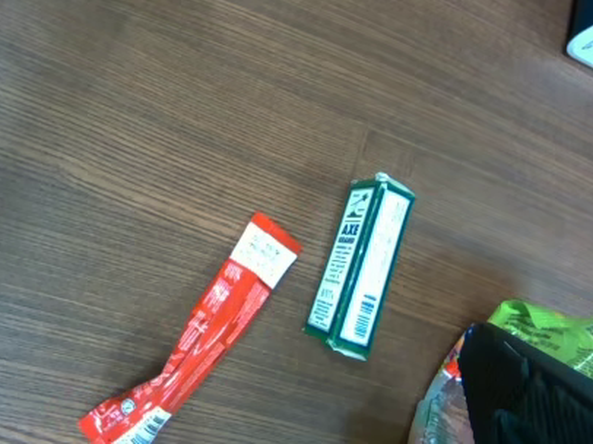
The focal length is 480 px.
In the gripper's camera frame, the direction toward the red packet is down.
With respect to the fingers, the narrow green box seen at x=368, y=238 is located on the right.
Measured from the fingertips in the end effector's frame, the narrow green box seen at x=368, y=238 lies 7.7 cm right, 7.0 cm down and 15.0 cm forward.
